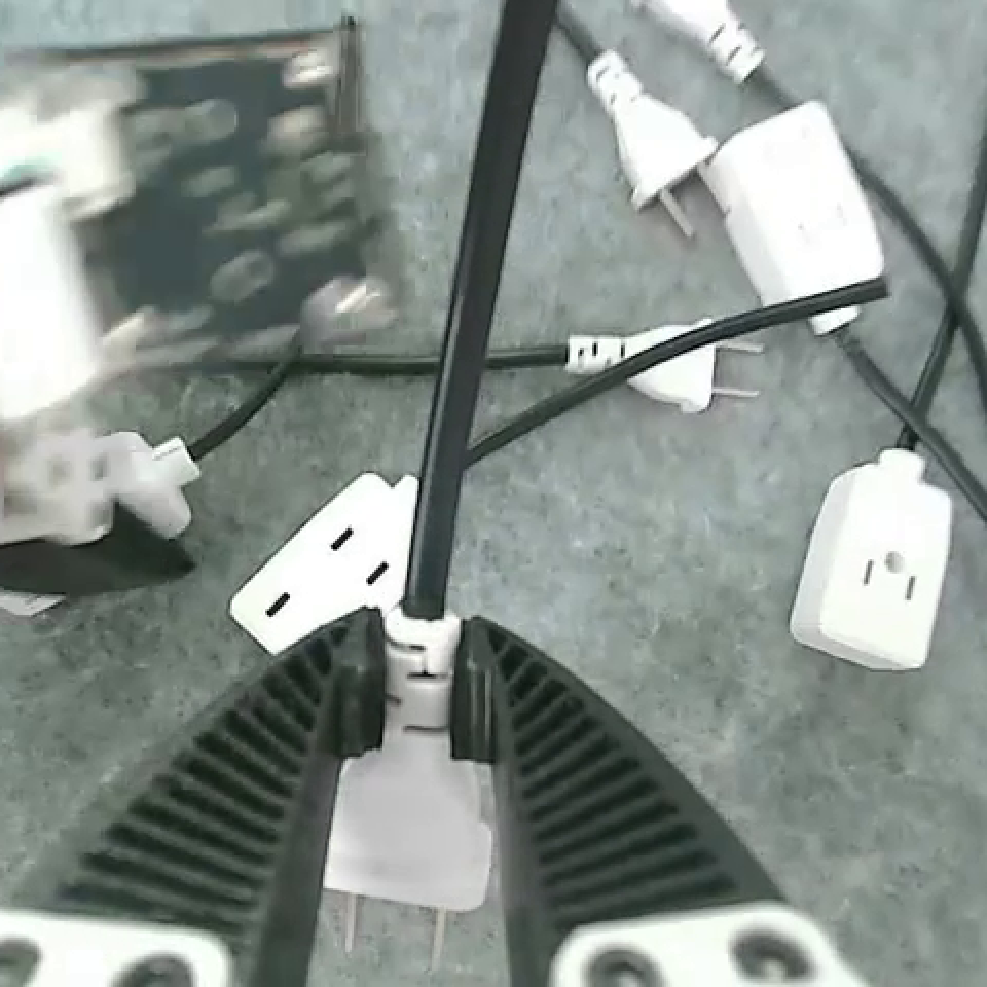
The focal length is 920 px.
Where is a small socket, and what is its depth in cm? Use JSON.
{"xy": [874, 558], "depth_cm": 23.9}
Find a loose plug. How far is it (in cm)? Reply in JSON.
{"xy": [671, 371], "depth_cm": 24.5}
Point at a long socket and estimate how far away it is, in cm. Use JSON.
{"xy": [794, 206], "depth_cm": 24.1}
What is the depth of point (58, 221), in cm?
10.0
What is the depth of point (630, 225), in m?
0.258
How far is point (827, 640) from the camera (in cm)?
23.9
